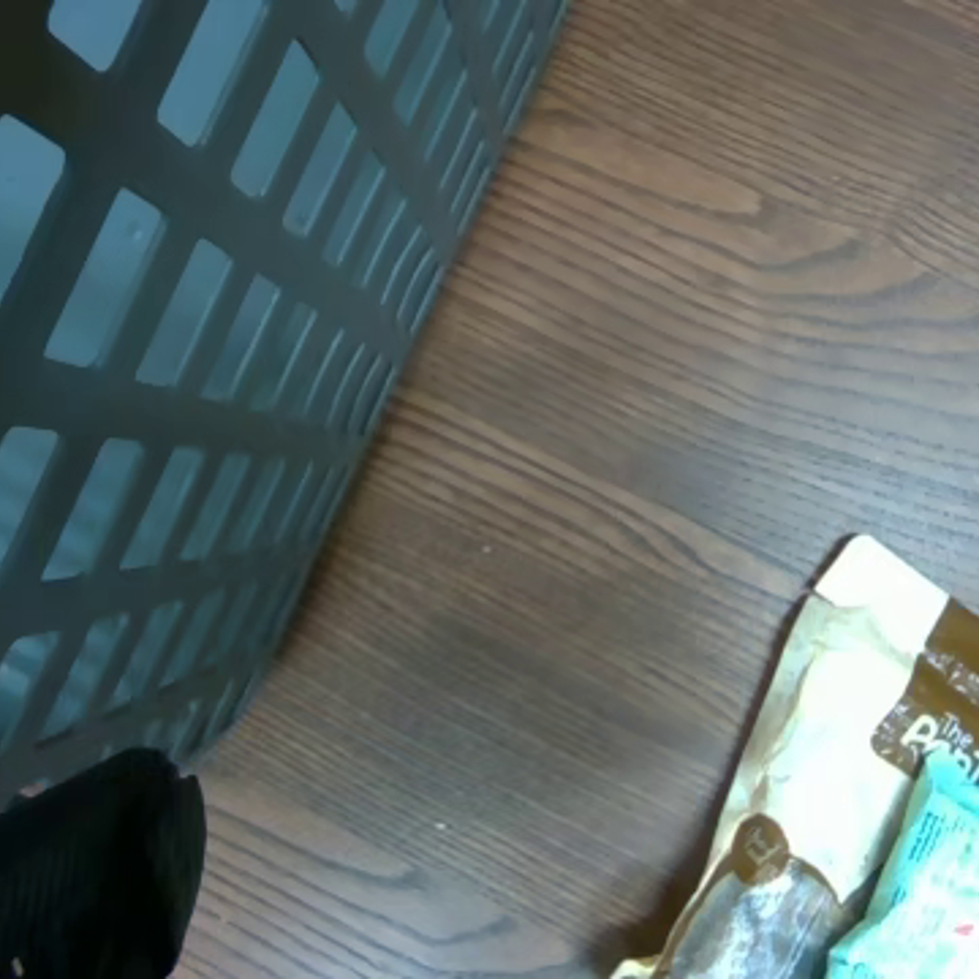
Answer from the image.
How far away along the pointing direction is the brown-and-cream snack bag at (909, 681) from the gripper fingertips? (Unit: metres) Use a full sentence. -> The forward distance from the fingertips along the tool axis to the brown-and-cream snack bag at (909, 681) is 0.178 m.
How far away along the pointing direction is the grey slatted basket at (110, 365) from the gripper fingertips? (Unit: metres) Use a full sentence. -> The forward distance from the fingertips along the tool axis to the grey slatted basket at (110, 365) is 0.067 m.
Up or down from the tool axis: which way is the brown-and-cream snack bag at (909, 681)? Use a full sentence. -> In gripper coordinates, pointing straight at the brown-and-cream snack bag at (909, 681) requires the gripper to move down.
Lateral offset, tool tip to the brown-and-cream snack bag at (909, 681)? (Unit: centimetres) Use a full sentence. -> Laterally, the brown-and-cream snack bag at (909, 681) lies away from the gripper tips by 10.4 cm right.
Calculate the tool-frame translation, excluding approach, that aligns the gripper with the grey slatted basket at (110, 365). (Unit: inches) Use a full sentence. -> In the end effector's frame, pointing the fingers straight at the grey slatted basket at (110, 365) calls for a shift of 3.2 in left and 1.1 in up.
